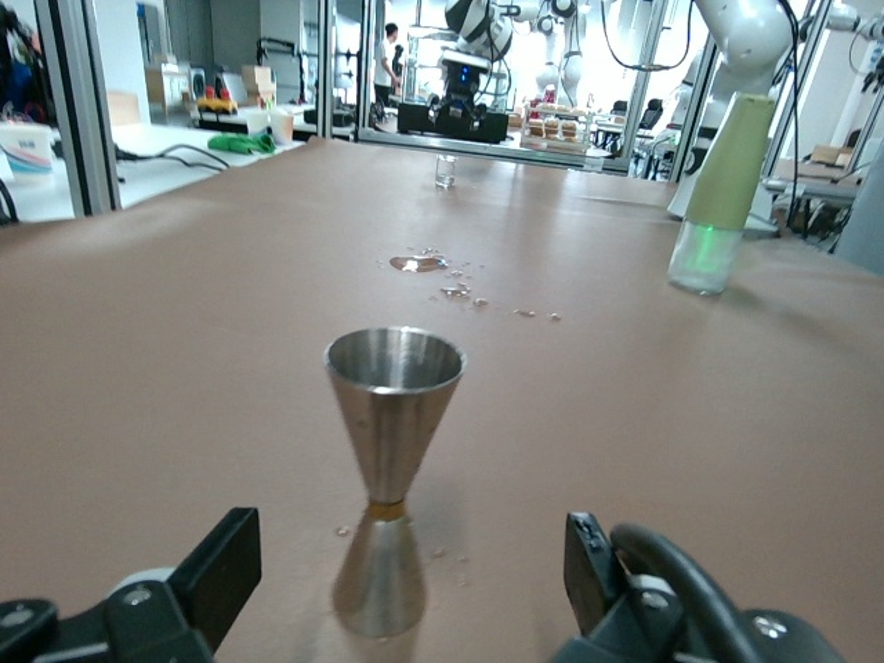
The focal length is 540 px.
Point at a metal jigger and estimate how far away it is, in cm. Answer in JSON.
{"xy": [394, 376], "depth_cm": 20.0}
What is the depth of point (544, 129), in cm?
255.3
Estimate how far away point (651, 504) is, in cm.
30.5
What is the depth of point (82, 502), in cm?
26.0
